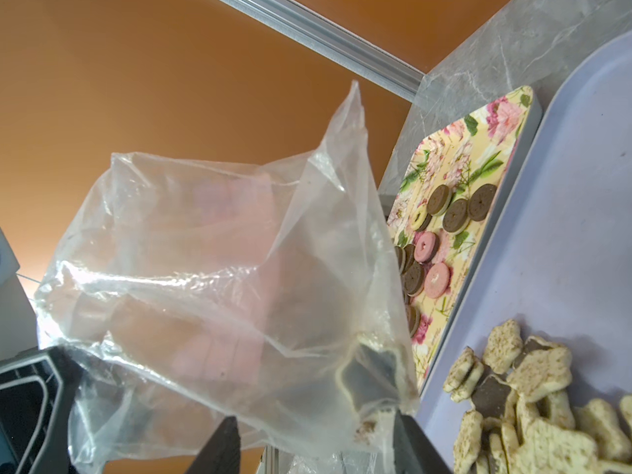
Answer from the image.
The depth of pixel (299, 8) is 631mm.
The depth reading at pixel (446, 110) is 447mm.
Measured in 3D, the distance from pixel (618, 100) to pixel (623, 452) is 175mm.
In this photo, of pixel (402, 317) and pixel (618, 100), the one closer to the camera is pixel (402, 317).
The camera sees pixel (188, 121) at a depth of 647mm.
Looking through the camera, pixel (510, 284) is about 218mm away.
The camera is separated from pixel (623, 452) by 119mm.
